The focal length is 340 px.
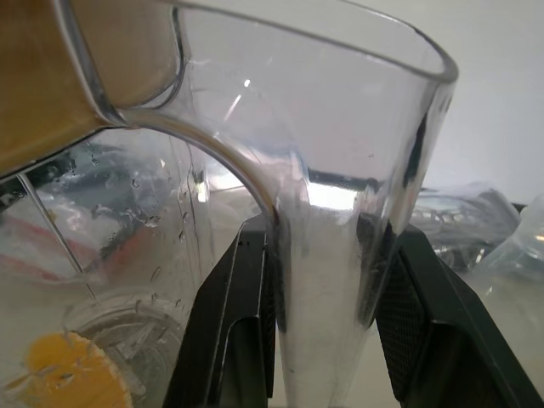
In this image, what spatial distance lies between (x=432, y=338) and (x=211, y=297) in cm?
4.1

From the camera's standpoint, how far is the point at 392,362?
0.244ft

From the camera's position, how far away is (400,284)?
0.222ft

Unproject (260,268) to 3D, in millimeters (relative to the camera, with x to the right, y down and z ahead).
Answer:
(-2, 13, 68)

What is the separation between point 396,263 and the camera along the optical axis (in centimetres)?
6.6

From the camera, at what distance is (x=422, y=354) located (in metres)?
0.062

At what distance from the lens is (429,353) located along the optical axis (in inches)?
2.40

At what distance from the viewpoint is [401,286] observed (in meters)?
0.067

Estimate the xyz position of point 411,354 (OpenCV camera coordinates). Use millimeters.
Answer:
(27, 29, 64)

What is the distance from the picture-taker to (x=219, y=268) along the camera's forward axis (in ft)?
0.222

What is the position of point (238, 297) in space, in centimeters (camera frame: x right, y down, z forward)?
(-0.6, 1.8, 6.3)

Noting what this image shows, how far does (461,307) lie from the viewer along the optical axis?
0.199 feet

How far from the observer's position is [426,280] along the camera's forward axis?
0.210ft
